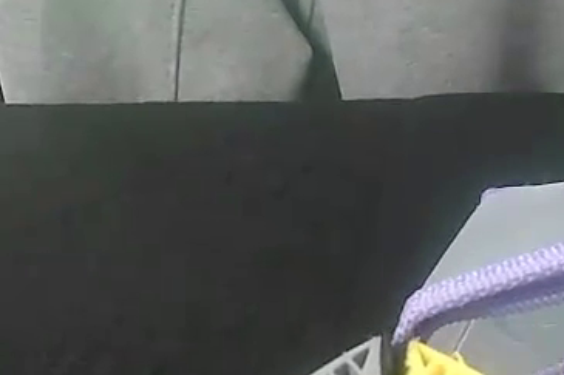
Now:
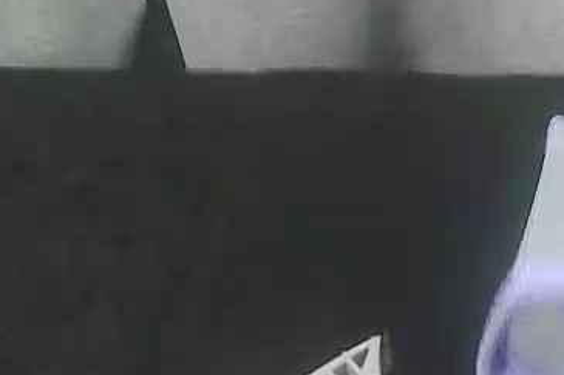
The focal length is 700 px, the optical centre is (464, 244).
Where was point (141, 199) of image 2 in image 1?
[329, 199]
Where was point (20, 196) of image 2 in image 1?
[234, 199]
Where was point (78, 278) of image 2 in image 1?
[283, 259]
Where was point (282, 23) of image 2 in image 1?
[428, 66]
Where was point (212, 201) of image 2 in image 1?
[385, 199]
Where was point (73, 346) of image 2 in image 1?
[283, 309]
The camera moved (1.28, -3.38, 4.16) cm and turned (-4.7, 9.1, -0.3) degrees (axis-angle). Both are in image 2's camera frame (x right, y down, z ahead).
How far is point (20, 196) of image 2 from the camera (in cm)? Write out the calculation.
In image 1: (234, 199)
Lens distortion: small
Corrected for the turn = (234, 199) rotated by (4.7, -9.1, 0.3) degrees = (100, 134)
Disparity in x = 100 - 20 = 80 px
Pixels from centre = 100 - 464 = -364 px
Depth = (focal length · move right - pixels from centre · move ahead) / disparity = (700 · 1.28 - (-364) · 4.16) / 80 = (896 - (-1514.24)) / 80 = 2410.24 / 80 = 30.1 cm
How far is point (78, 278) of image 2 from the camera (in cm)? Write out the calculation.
In image 1: (283, 259)
Lens distortion: small
Corrected for the turn = (283, 259) rotated by (4.7, -9.1, 0.3) degrees = (158, 199)
Disparity in x = 158 - 78 = 80 px
Pixels from centre = 158 - 464 = -306 px
Depth = (focal length · move right - pixels from centre · move ahead) / disparity = (700 · 1.28 - (-306) · 4.16) / 80 = (896 - (-1272.96)) / 80 = 2168.96 / 80 = 27.1 cm
